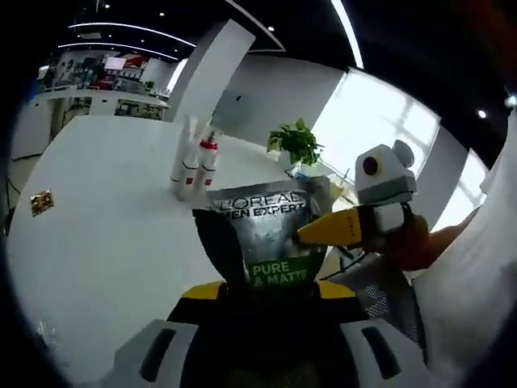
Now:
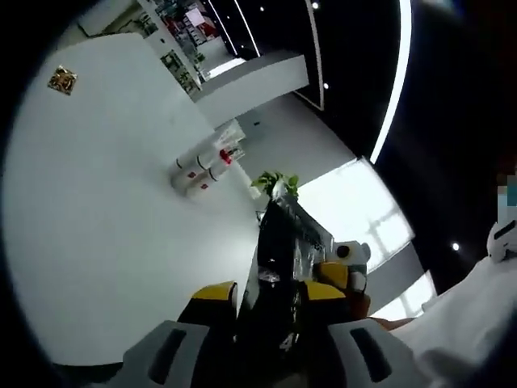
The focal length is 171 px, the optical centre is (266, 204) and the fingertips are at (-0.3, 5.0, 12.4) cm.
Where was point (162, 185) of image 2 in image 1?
[171, 205]
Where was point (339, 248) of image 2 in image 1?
[365, 162]
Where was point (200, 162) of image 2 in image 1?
[187, 165]
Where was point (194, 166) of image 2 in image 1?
[186, 172]
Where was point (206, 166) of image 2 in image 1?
[194, 165]
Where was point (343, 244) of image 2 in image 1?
[368, 155]
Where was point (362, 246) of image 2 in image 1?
[393, 148]
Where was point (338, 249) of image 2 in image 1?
[364, 164]
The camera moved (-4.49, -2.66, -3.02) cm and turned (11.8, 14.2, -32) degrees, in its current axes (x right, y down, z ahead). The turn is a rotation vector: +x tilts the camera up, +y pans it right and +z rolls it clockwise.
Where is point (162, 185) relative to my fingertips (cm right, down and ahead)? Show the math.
Match in image 1: (171, 205)
Lens distortion: too large to triangulate
Depth by eye ≈ 28.4 cm
Right of the camera ≈ -20.0 cm
Down from the camera ≈ -3.6 cm
From the fingertips = (right, down, depth) - fingertips = (-20.0, -3.6, 28.4) - (-0.3, 5.0, 12.4) = (-19.7, -8.6, 16.0) cm
Would the fingertips close on that exact spot? no
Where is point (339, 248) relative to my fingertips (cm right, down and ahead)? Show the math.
Match in image 1: (365, 162)
Lens distortion: too large to triangulate
Depth by eye ≈ 26.0 cm
Right of the camera ≈ 12.2 cm
Down from the camera ≈ 7.4 cm
From the fingertips = (right, down, depth) - fingertips = (12.2, 7.4, 26.0) - (-0.3, 5.0, 12.4) = (12.5, 2.4, 13.6) cm
Would the fingertips close on that exact spot? no
